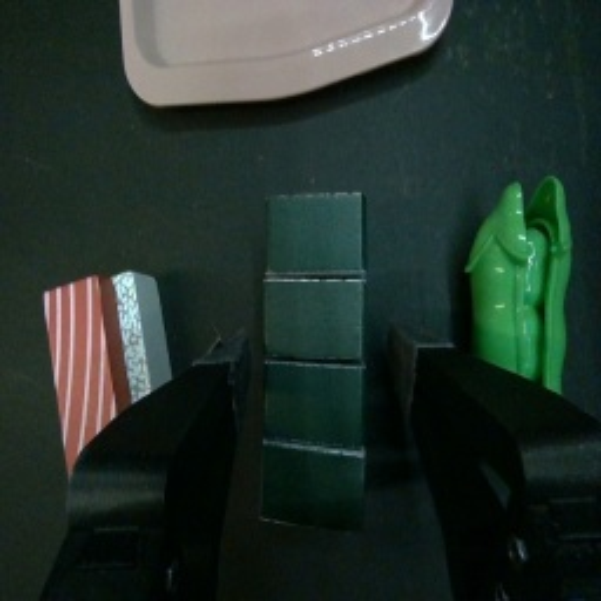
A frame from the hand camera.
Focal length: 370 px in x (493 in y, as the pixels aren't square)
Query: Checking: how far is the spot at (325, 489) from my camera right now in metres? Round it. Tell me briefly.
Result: The spot at (325, 489) sits about 0.12 m away.
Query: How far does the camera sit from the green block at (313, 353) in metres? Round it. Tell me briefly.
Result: It's roughly 0.12 m from the lens.
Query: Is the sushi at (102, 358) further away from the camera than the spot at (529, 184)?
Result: No
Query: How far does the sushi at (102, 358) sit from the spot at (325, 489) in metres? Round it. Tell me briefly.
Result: Just about 0.08 m.
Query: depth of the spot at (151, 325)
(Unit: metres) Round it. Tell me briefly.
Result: I'd estimate 0.15 m.
